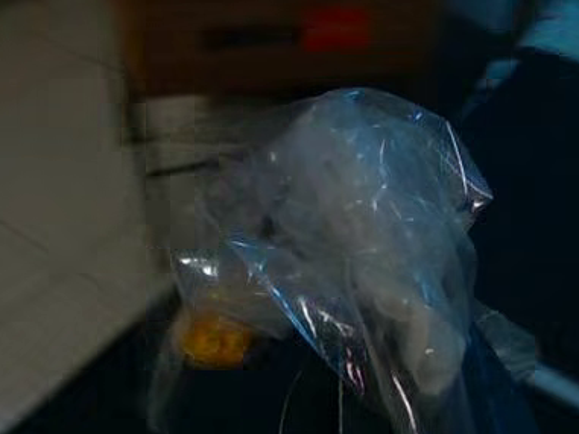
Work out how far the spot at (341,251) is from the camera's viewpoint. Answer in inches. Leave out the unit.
3.2
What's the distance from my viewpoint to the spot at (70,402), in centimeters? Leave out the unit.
93.7
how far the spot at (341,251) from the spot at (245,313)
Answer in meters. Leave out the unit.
0.017
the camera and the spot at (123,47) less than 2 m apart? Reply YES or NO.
YES
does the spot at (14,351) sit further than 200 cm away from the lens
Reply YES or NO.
NO
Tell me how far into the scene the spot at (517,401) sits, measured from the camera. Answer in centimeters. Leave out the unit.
6.9
